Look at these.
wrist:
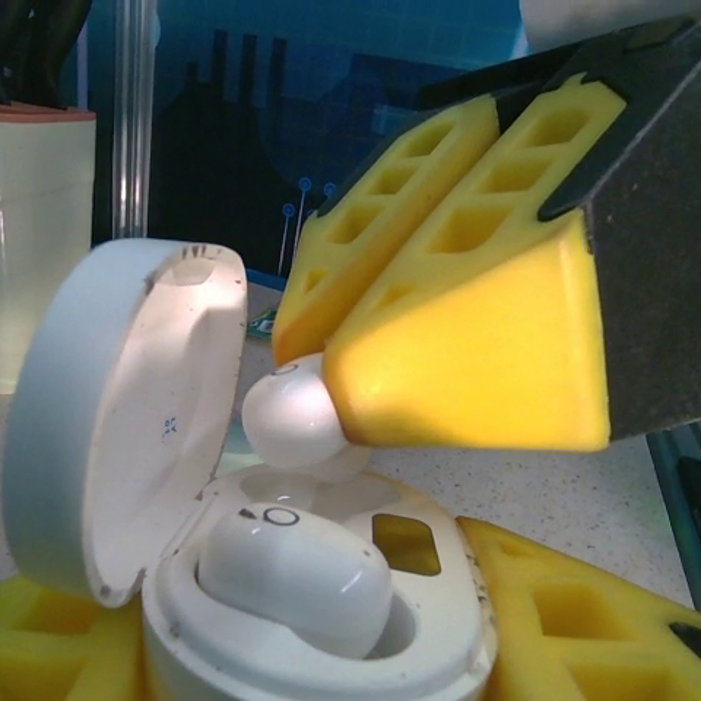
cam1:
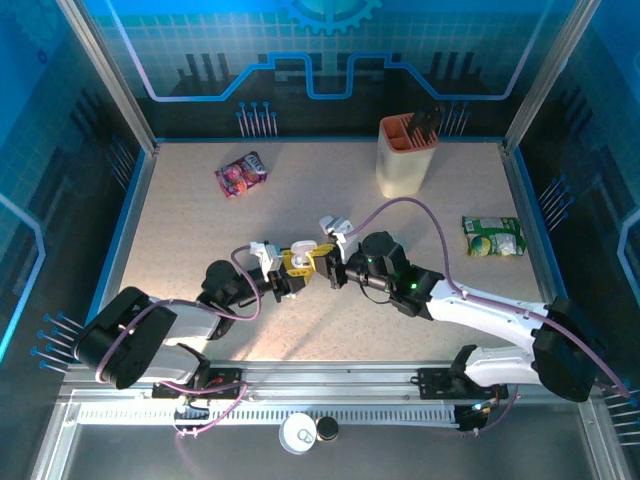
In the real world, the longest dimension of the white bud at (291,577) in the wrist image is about 0.020 m.
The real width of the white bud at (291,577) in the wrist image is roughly 0.011 m.
